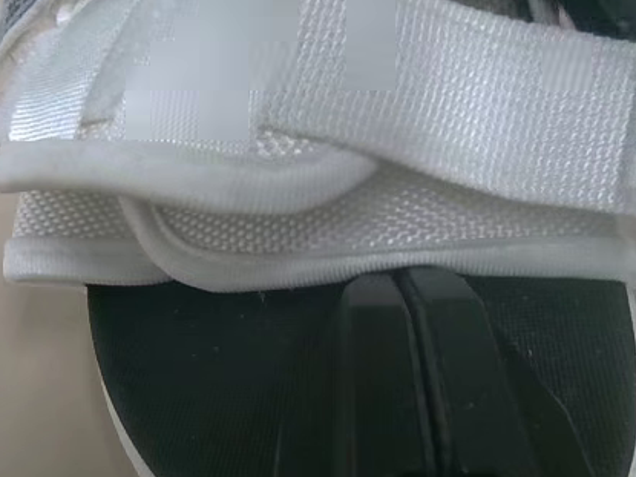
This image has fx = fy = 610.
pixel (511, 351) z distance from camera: 0.071 m
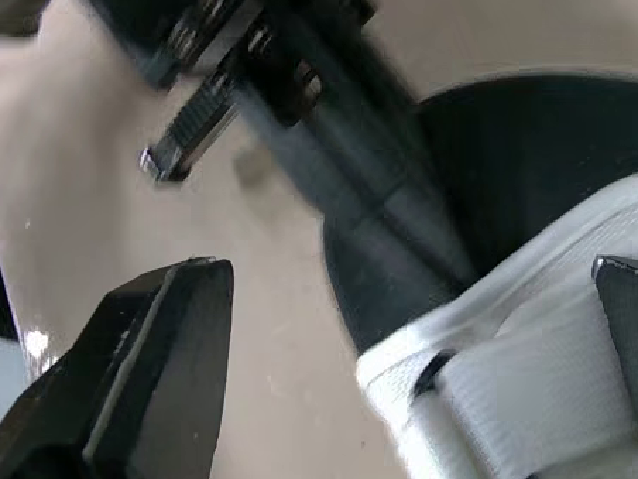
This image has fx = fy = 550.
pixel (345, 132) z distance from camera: 0.117 m
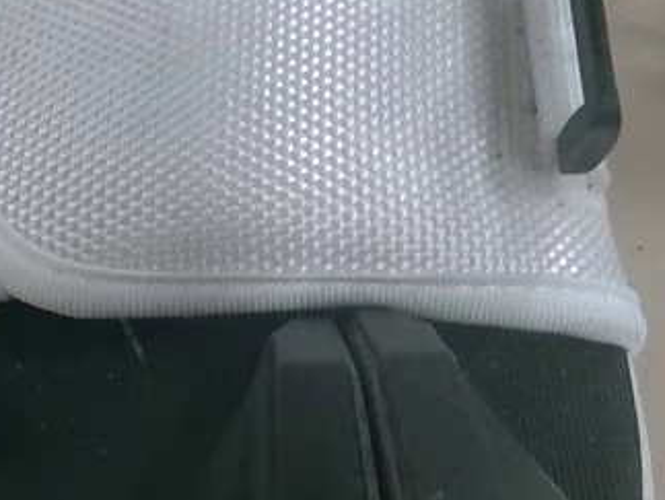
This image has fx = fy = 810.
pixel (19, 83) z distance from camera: 0.100 m
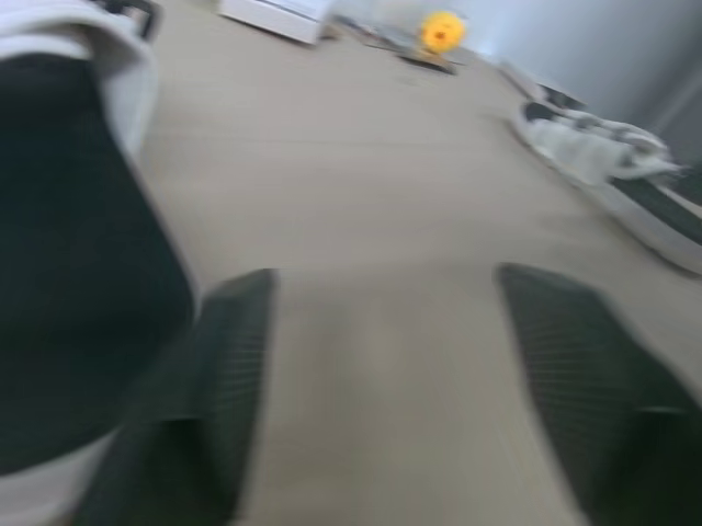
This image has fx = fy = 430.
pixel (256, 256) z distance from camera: 0.177 m
